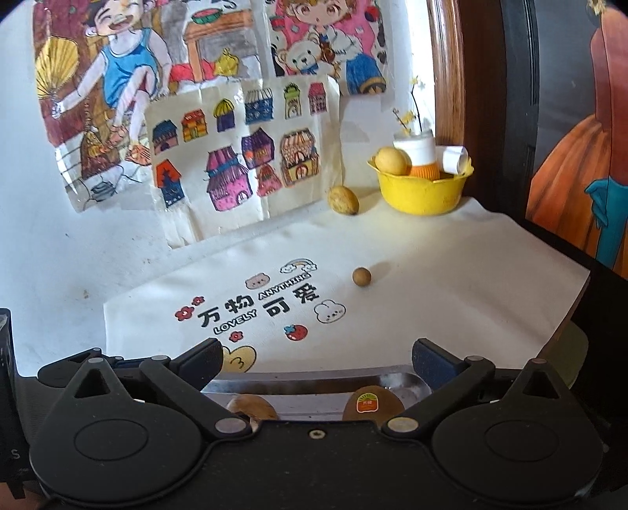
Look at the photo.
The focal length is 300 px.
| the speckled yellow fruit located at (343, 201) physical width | 62 mm |
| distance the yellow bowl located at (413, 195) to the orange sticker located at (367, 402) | 401 mm |
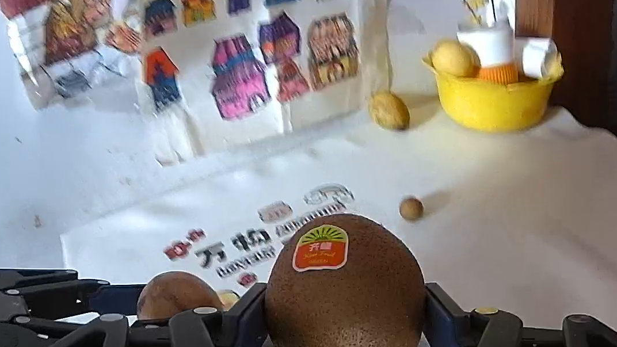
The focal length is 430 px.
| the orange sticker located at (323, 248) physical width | 15 mm |
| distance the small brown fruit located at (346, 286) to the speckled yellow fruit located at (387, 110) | 554 mm |
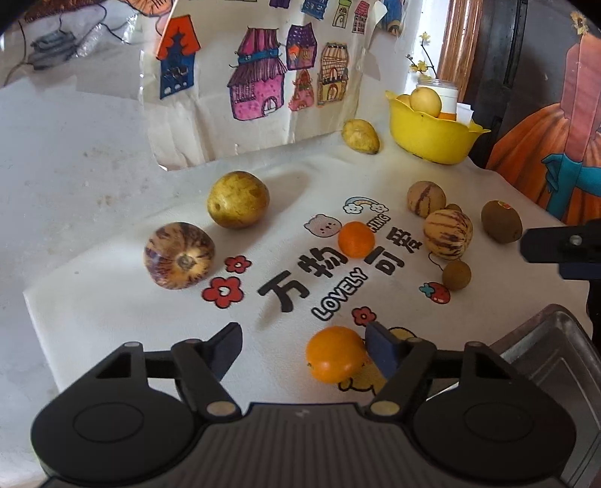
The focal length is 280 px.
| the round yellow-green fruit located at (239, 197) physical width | 54 mm |
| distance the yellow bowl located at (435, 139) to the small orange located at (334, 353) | 438 mm |
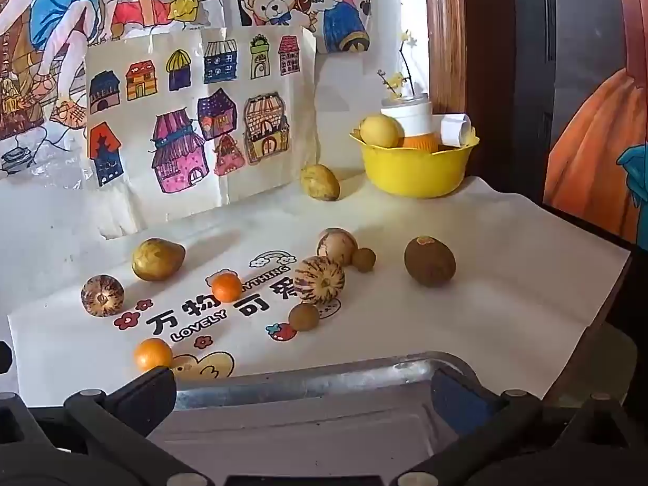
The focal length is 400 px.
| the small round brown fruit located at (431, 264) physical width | 61 mm |
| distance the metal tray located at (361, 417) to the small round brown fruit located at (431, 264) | 191 mm |
